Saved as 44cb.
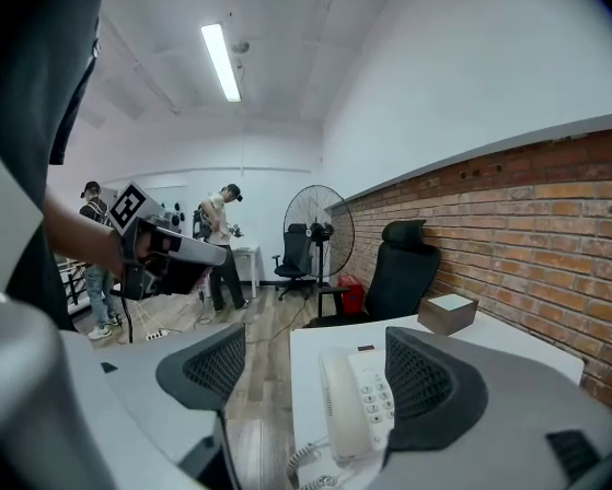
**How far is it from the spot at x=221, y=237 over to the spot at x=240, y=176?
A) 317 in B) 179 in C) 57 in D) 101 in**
C) 57 in

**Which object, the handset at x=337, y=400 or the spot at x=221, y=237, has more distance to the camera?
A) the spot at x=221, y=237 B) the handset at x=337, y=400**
A) the spot at x=221, y=237

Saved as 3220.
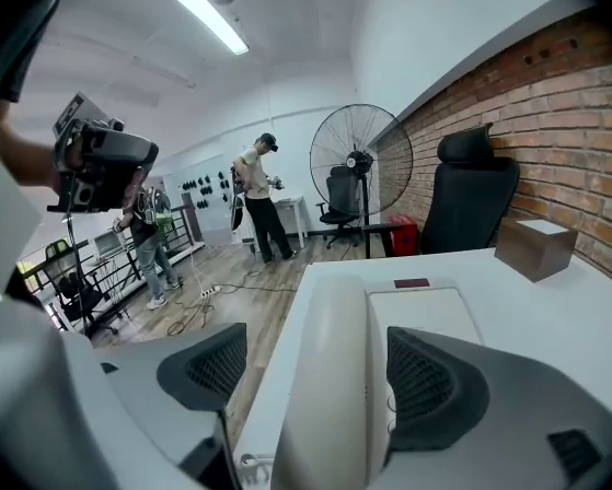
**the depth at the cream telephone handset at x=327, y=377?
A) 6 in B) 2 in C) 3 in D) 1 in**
C) 3 in

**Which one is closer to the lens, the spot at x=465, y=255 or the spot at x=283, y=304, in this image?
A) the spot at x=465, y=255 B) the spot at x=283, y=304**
A) the spot at x=465, y=255

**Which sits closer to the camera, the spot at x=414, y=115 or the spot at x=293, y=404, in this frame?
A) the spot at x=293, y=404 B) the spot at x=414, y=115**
A) the spot at x=293, y=404

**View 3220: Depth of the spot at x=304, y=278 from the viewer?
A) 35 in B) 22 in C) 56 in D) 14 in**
D) 14 in

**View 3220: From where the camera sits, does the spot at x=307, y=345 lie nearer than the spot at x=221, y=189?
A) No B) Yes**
B) Yes

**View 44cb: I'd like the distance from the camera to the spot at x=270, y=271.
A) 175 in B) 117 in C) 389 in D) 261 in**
B) 117 in

